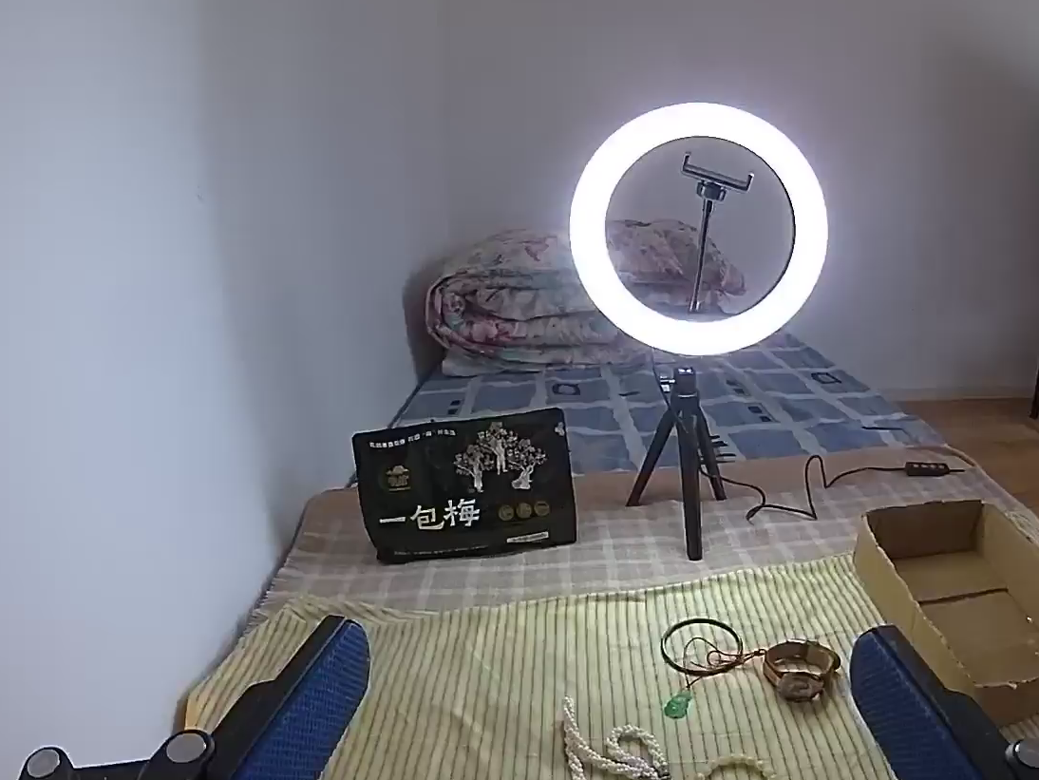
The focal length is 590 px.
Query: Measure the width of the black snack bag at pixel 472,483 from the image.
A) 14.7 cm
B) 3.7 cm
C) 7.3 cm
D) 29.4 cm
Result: A)
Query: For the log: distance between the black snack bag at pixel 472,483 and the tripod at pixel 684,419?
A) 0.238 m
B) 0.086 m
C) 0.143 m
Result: A)
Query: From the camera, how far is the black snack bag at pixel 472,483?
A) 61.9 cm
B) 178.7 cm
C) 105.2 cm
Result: A)
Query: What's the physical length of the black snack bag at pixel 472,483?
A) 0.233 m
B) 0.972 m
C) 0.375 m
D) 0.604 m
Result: A)
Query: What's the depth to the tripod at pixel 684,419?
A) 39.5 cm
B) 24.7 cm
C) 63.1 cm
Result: C)
